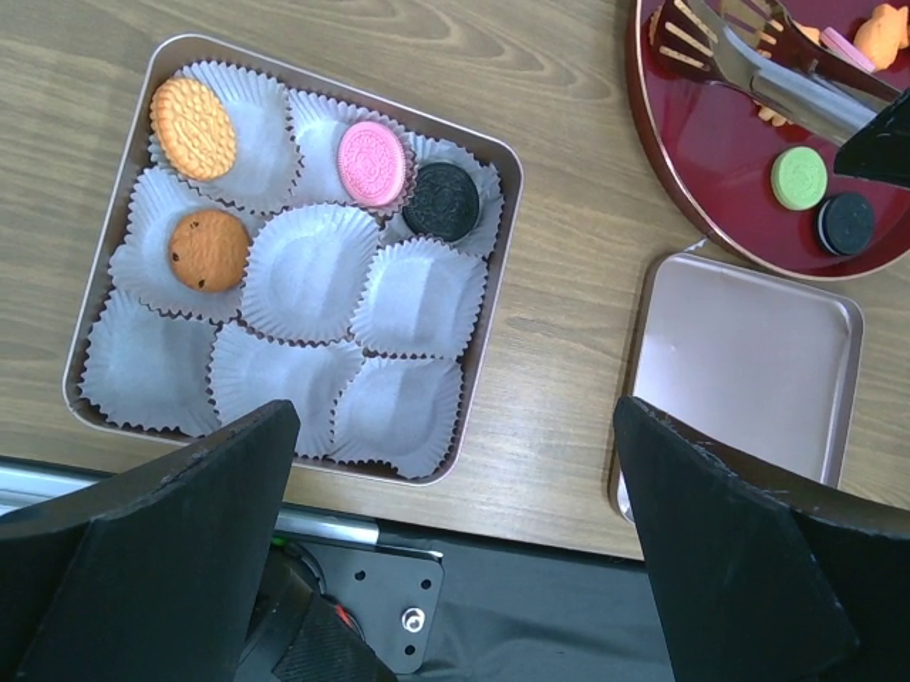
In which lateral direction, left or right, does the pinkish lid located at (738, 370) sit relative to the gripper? right
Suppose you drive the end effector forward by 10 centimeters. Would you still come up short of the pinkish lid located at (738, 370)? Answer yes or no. Yes.
